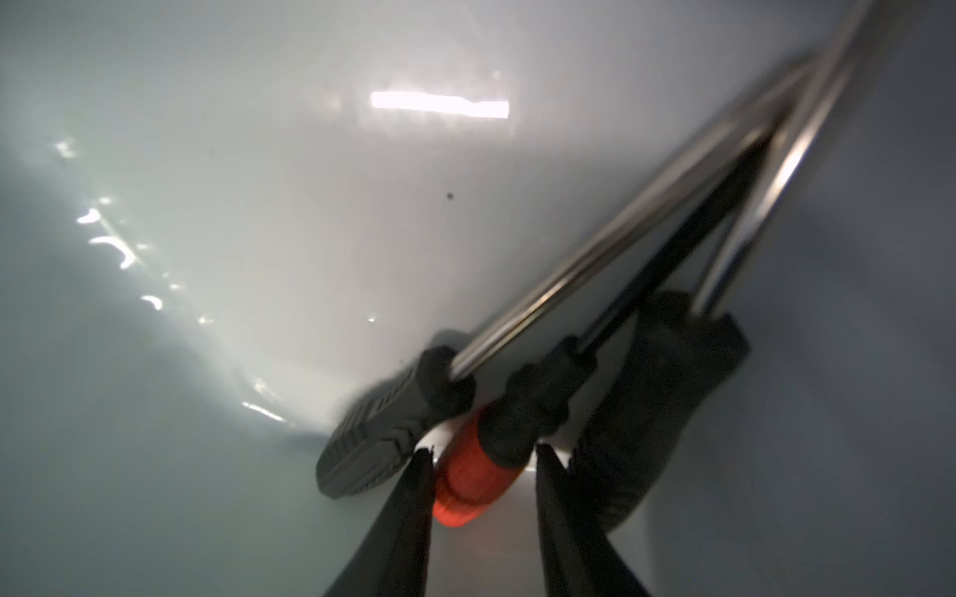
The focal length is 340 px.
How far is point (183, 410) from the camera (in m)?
0.09
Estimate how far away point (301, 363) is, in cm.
9.7
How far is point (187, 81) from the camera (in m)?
0.06
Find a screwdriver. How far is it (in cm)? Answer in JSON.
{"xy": [363, 458], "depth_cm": 9.3}
